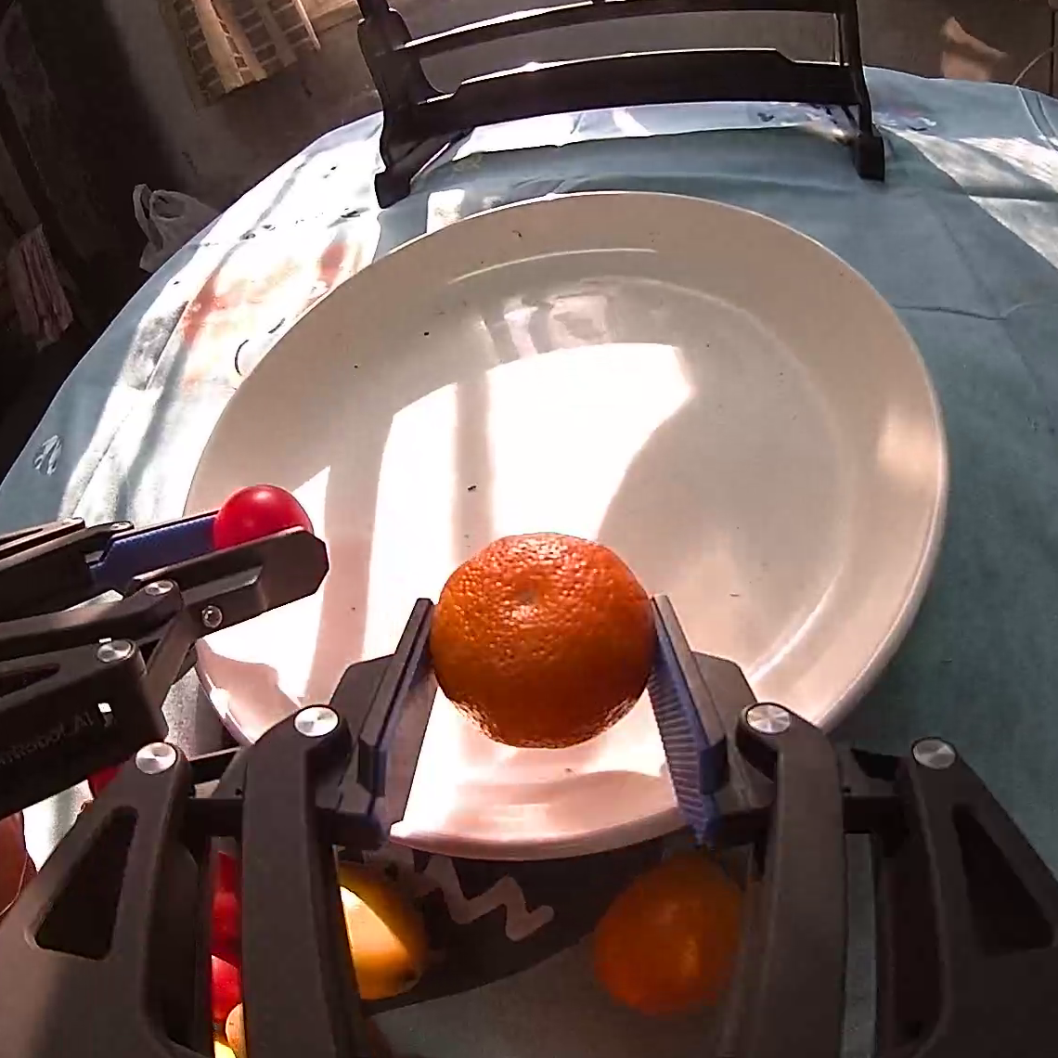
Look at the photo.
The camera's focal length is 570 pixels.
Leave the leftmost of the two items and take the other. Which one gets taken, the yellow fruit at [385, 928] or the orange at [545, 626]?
the orange
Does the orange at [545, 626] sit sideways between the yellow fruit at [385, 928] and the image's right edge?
yes
